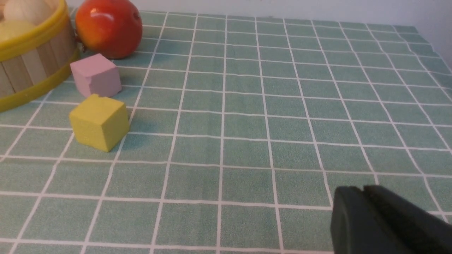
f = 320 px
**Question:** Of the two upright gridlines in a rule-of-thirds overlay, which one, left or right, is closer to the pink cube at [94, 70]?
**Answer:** left

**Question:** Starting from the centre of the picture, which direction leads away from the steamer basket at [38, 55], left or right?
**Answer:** right

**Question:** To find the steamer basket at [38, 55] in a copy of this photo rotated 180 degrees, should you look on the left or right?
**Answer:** right

